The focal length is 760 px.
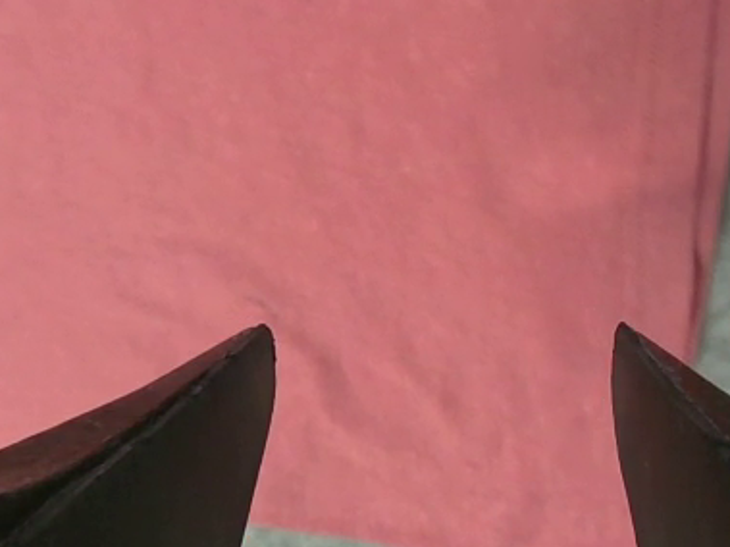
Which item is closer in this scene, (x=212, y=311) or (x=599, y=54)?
(x=599, y=54)

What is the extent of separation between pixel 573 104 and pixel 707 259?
0.202 feet

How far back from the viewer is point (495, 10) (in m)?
0.22

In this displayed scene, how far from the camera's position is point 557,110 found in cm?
22.1

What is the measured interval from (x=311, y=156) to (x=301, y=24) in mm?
43

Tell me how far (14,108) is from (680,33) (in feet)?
0.78

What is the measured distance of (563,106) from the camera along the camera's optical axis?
220mm

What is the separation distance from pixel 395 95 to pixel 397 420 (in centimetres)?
11.6

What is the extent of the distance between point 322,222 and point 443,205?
0.145 ft

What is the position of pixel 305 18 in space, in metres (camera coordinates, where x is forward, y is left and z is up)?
(0.242, 0.019, 0.081)

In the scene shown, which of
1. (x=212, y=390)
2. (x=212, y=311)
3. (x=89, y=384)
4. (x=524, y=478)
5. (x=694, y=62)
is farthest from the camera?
(x=89, y=384)

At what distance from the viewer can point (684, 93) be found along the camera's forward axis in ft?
0.67

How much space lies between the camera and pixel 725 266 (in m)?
0.21

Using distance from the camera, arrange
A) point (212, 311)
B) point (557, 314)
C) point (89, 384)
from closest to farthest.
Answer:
point (557, 314), point (212, 311), point (89, 384)

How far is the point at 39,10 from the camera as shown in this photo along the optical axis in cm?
27.9

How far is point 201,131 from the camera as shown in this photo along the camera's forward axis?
0.27 metres

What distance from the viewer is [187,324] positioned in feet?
0.98

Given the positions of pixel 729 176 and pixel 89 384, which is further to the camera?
pixel 89 384

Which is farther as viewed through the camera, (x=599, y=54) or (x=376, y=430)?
(x=376, y=430)

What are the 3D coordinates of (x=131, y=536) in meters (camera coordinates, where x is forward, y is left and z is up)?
(0.092, 0.027, -0.030)

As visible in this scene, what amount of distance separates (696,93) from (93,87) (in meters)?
0.20

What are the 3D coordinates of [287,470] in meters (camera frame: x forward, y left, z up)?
(0.304, 0.029, -0.077)

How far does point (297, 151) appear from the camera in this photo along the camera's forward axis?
0.26 meters
